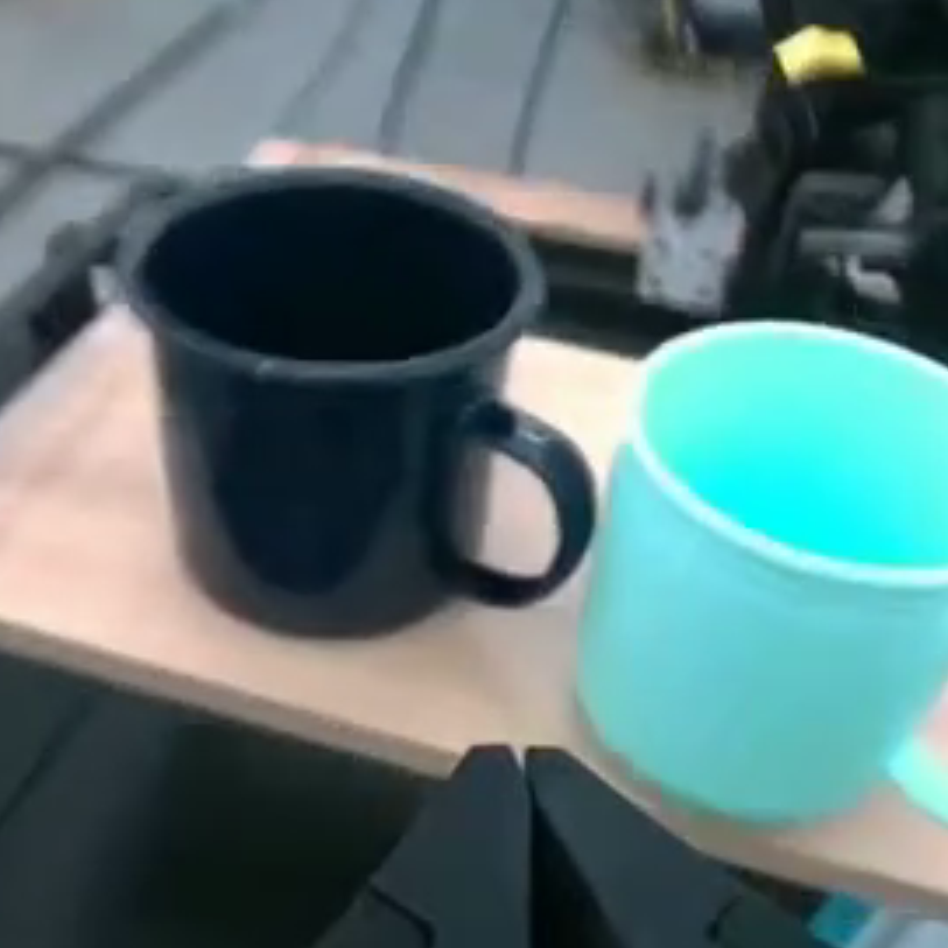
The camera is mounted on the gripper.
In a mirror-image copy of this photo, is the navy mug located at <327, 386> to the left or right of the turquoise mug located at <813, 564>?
right

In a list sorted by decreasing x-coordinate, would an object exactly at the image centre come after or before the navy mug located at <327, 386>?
before

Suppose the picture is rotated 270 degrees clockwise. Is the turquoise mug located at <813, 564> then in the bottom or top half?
top

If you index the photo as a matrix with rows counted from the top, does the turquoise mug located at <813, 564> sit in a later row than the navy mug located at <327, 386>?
yes

